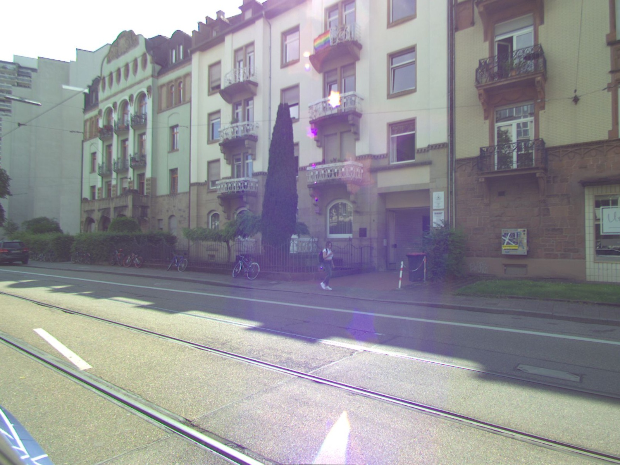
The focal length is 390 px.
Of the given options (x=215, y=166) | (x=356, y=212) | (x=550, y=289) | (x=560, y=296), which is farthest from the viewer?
(x=215, y=166)

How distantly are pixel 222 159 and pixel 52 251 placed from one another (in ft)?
50.8

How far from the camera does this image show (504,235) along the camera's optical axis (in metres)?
15.6

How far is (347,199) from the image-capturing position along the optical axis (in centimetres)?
2034

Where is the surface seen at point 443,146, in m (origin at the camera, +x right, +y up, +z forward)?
(6.02, 3.76, 17.32)

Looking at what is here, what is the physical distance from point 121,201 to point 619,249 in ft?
108

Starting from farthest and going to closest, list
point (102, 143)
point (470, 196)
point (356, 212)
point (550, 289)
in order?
point (102, 143) > point (356, 212) > point (470, 196) > point (550, 289)

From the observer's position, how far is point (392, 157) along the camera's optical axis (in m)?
19.9

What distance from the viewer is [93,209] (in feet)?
117

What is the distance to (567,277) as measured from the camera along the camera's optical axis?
14443 mm

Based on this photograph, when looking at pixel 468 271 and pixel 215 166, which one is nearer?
pixel 468 271

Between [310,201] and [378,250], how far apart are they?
525cm

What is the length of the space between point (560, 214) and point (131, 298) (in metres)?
15.3

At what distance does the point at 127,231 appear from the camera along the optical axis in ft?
87.9

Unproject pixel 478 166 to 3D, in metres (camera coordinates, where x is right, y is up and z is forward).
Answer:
(7.03, 2.66, 16.02)

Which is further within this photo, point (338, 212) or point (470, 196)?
point (338, 212)

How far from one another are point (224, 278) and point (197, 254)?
1307 cm

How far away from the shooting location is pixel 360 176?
19770 millimetres

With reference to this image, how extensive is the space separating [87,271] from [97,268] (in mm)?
2347

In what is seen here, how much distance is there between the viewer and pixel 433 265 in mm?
14569

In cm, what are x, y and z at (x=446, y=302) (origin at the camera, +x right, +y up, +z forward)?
(367, -182, 1036)

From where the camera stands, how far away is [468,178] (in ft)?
55.3

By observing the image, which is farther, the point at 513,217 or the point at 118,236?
the point at 118,236
